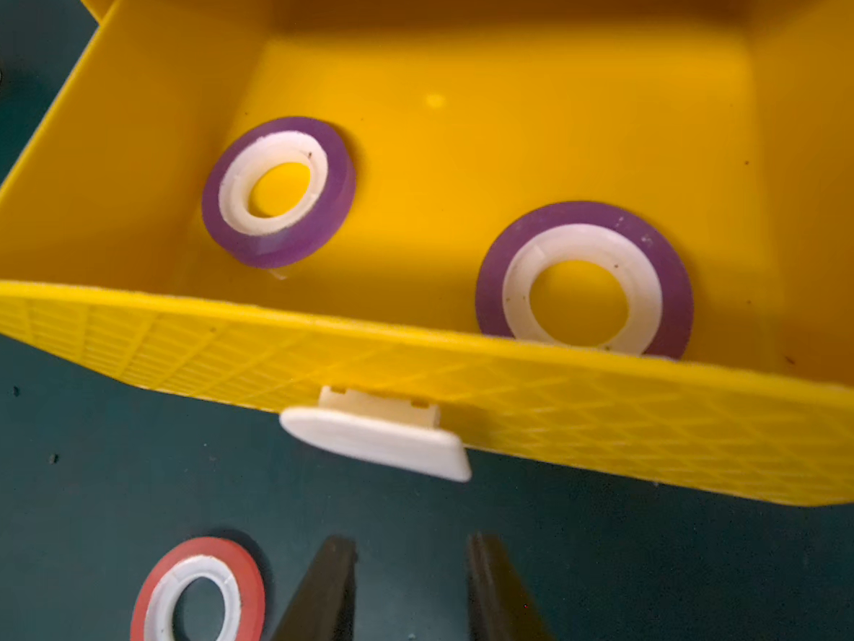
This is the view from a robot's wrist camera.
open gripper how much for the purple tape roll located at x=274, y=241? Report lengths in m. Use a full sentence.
Side to side, the width of the purple tape roll located at x=274, y=241 is about 0.051 m.
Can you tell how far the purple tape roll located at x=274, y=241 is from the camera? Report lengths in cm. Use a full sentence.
The purple tape roll located at x=274, y=241 has a depth from the camera of 15.2 cm.
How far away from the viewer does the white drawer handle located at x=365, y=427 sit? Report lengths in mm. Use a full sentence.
The white drawer handle located at x=365, y=427 lies at roughly 89 mm from the camera.
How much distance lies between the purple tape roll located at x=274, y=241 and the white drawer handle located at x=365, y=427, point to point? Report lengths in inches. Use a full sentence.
The actual distance between the purple tape roll located at x=274, y=241 and the white drawer handle located at x=365, y=427 is close to 3.2 in.
